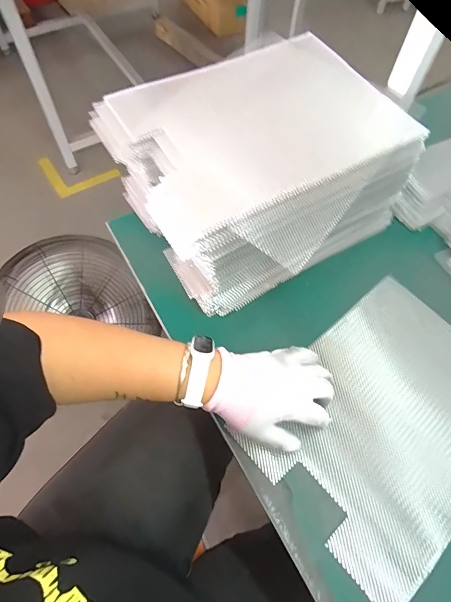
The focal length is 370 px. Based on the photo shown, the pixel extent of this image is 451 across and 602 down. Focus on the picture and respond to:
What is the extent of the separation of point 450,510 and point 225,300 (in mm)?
356

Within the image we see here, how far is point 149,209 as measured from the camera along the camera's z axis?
43.5 centimetres

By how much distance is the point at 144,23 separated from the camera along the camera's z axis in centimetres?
223.7

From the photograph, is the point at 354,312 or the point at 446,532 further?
the point at 354,312

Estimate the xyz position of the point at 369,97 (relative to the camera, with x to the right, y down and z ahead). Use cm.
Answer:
(19.0, -26.9, 49.5)

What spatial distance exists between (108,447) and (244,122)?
493 mm

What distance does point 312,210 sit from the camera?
17.67 inches

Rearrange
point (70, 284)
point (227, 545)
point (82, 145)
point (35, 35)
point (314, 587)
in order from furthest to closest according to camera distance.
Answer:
1. point (35, 35)
2. point (82, 145)
3. point (70, 284)
4. point (227, 545)
5. point (314, 587)

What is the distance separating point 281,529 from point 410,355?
286 millimetres

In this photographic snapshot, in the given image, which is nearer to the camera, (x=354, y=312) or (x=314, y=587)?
(x=314, y=587)

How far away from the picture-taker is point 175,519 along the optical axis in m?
0.54

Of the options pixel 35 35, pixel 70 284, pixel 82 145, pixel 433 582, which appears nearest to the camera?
pixel 433 582

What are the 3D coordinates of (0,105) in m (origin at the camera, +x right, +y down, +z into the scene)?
(-1.144, -0.993, 1.907)

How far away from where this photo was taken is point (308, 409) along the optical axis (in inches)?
16.07

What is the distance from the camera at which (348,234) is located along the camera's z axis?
1.899 ft

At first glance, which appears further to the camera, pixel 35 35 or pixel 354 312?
pixel 35 35

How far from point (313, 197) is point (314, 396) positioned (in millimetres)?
228

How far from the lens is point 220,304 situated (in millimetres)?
514

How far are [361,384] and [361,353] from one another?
1.72 inches

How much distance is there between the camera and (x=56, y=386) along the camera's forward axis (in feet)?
1.13

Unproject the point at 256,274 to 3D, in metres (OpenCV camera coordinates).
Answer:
(0.042, -0.035, 0.507)

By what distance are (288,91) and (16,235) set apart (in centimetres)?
188.9

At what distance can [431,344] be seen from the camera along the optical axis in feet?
1.71
